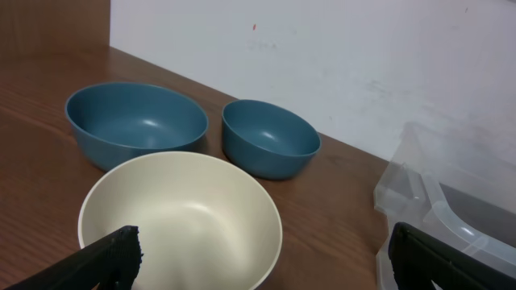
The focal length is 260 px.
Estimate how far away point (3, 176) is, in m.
0.28
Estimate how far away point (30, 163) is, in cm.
30.1
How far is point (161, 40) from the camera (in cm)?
63.7
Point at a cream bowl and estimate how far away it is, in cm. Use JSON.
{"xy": [199, 208], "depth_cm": 30.5}
